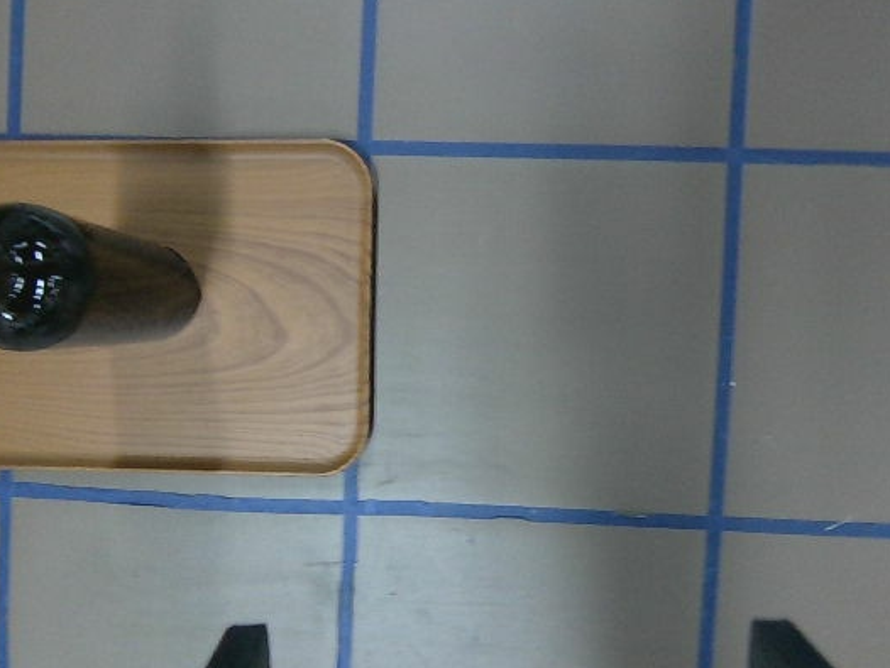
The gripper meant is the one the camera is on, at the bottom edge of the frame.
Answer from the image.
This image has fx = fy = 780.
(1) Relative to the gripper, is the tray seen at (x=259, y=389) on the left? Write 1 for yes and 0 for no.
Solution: 1
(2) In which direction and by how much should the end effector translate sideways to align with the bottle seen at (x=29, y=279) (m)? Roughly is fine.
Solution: left by 0.20 m
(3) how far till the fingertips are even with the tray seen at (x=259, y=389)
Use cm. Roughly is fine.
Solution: 37 cm
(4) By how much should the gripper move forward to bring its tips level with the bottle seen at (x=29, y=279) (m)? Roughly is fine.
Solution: 0.20 m
